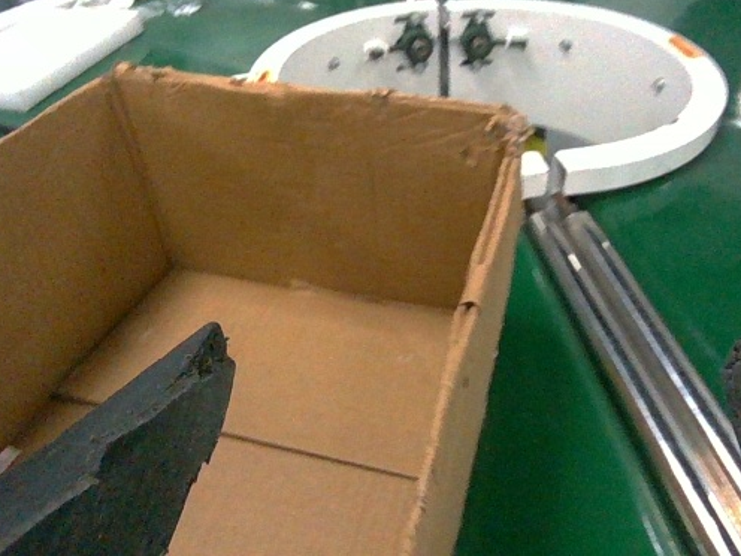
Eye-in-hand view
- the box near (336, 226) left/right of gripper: Left
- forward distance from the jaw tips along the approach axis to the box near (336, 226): 32.3 cm
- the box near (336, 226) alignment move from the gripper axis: Left by 7.7 cm, then down by 17.7 cm
